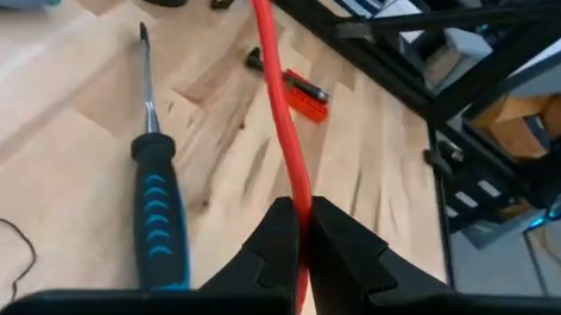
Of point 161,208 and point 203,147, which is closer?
point 161,208

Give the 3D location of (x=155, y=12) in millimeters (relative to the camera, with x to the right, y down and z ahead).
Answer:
(-136, -157, 404)

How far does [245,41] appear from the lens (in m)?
0.48

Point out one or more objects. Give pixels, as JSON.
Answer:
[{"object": "thin red wire", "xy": [266, 73]}]

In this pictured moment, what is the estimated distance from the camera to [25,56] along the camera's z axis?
0.28m

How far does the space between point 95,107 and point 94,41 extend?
0.254 ft

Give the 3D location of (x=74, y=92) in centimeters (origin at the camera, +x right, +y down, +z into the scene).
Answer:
(-16.0, -5.1, 28.8)

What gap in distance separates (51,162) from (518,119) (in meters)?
1.46

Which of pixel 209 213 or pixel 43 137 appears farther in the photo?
pixel 209 213

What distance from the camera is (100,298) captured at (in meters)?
0.04

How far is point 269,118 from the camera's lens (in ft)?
1.36

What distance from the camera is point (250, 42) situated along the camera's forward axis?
0.48 m

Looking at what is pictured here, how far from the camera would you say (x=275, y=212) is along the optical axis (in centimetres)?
9.2

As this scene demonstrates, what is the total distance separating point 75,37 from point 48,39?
0.080 ft

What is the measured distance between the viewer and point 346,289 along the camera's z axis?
6.5 centimetres

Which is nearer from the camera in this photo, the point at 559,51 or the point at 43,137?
the point at 43,137

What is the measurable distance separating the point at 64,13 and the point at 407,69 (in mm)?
558

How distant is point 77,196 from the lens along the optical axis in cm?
24.5
